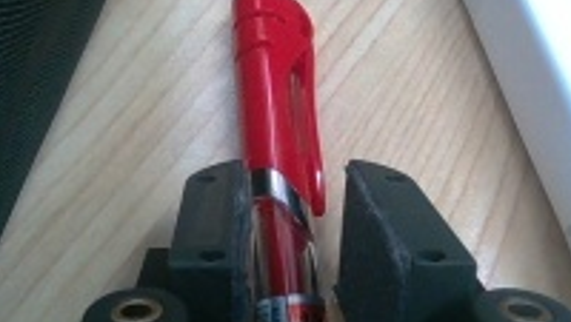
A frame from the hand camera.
(1) closest to cam between the spot at pixel column 278, row 101 and the spot at pixel column 215, row 217?
[A] the spot at pixel column 278, row 101 [B] the spot at pixel column 215, row 217
Solution: B
(2) In terms of depth, which comes first from the camera: the red pen at pixel column 281, row 198 or the spot at pixel column 498, row 112?
[A] the red pen at pixel column 281, row 198 [B] the spot at pixel column 498, row 112
Solution: A
(3) Give me the depth of the spot at pixel column 184, row 320.
[A] 0.141m [B] 0.203m [C] 0.068m [D] 0.098m
Solution: C
(4) At what distance from the camera does the spot at pixel column 4, row 52 appear?
[A] 0.085m [B] 0.120m
Solution: A
(5) Can you measure the spot at pixel column 278, row 101 to the spot at pixel column 366, row 81?
[A] 0.024m [B] 0.017m [C] 0.012m [D] 0.035m
Solution: D
(6) The spot at pixel column 366, row 81 closer than 0.2m to the lens?
[A] Yes [B] No
Solution: A
(7) Could you estimate how far the spot at pixel column 221, row 229 is from the camera?
[A] 0.043m [B] 0.080m
Solution: B
